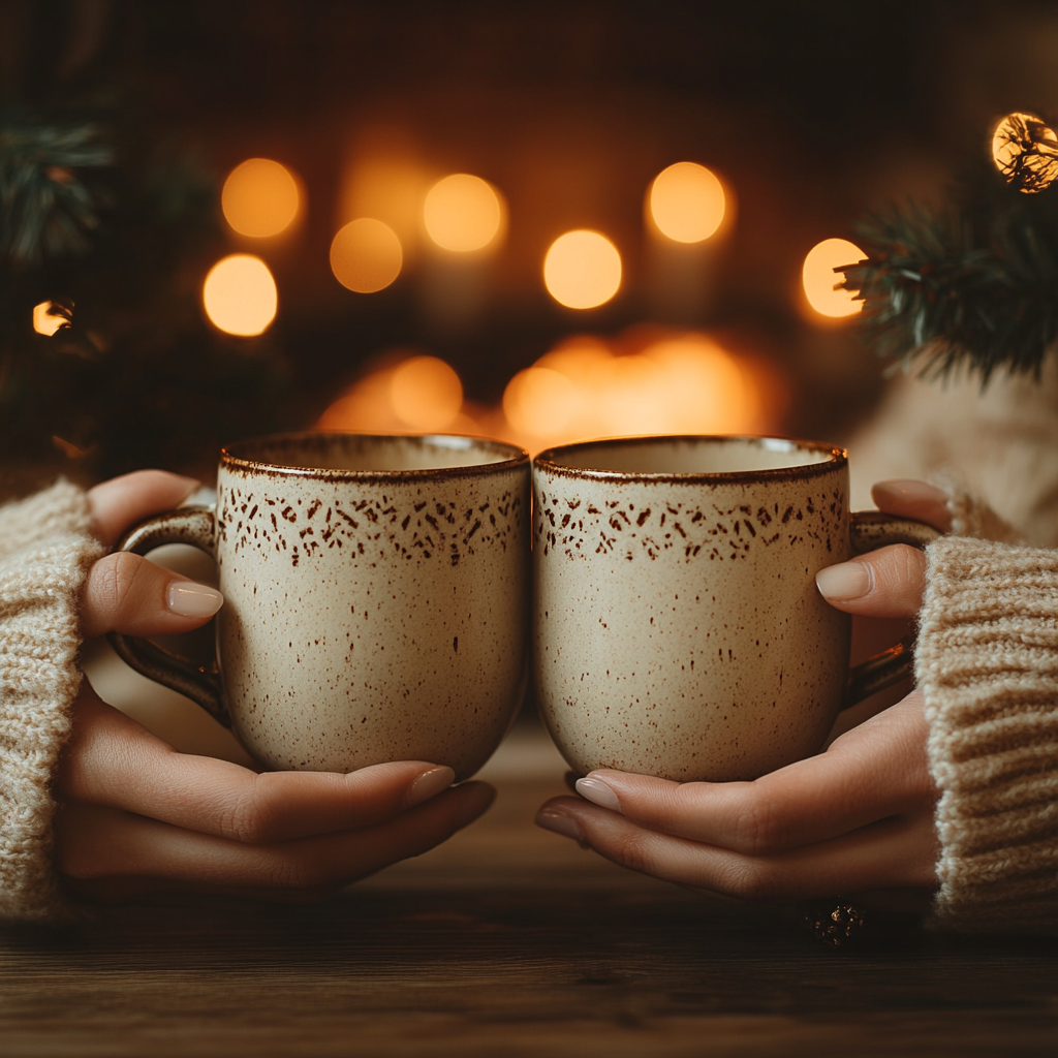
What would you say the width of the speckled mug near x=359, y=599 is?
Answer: 3.6 in
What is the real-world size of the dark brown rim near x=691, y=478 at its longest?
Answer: 3.5 in
